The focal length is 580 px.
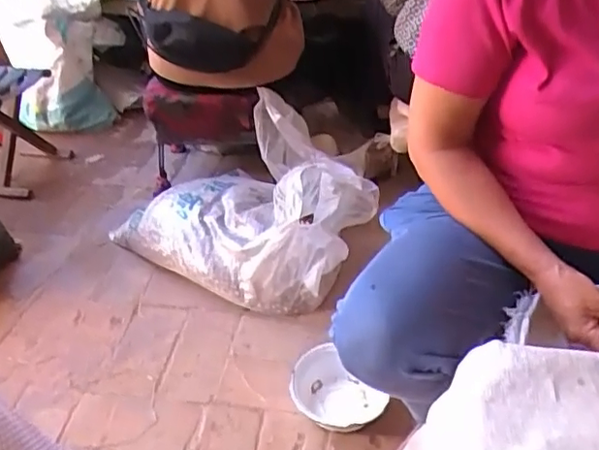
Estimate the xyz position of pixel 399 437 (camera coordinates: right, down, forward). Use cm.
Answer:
(16.8, 35.7, 97.9)

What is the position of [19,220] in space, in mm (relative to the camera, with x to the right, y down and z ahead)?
(-729, -11, 1524)

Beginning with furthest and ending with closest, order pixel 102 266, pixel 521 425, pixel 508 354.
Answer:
pixel 102 266
pixel 508 354
pixel 521 425

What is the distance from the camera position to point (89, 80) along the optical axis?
1.747 m

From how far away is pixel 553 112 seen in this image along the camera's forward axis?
2.385 ft

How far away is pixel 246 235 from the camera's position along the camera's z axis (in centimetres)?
120.1

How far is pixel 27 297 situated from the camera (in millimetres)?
1264

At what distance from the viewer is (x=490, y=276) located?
71.2cm

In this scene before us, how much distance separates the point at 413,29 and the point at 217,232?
1.814ft

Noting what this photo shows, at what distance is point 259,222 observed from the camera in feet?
4.021

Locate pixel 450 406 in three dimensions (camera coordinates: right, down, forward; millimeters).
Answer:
(244, 294, 946)

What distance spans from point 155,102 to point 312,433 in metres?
0.922

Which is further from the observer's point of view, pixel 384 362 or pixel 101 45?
pixel 101 45

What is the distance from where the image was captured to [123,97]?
1789 mm

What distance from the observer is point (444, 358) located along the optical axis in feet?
2.073

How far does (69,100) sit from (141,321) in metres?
0.838

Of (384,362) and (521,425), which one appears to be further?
(384,362)

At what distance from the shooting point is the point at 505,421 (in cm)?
53.9

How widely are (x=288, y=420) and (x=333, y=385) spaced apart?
106mm

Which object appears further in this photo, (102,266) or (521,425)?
(102,266)

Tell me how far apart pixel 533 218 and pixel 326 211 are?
607 millimetres

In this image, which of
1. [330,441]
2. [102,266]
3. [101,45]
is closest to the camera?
[330,441]

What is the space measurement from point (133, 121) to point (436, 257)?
1332 mm
